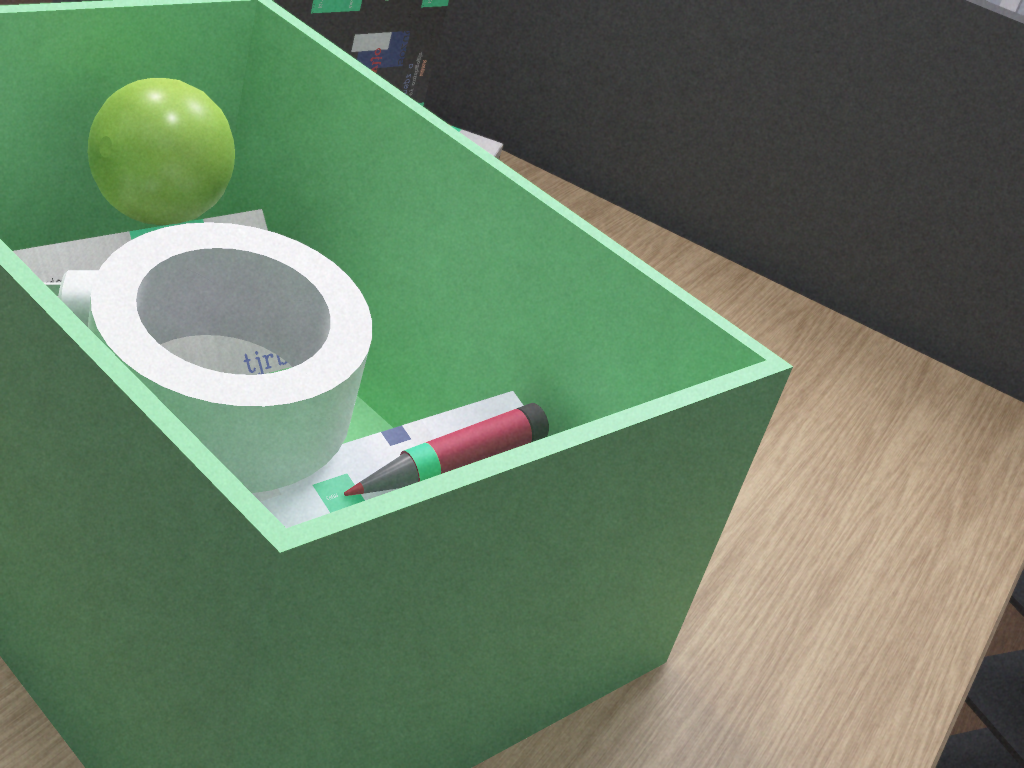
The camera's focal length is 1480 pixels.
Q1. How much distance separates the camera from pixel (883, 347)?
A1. roughly 1030mm

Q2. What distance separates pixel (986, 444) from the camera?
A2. roughly 953mm

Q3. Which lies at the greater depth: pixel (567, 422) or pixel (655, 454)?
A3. pixel (567, 422)

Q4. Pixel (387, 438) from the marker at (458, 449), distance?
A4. roughly 35mm

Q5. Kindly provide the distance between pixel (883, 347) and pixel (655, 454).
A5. roughly 508mm

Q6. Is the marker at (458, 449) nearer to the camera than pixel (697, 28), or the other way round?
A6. the marker at (458, 449)

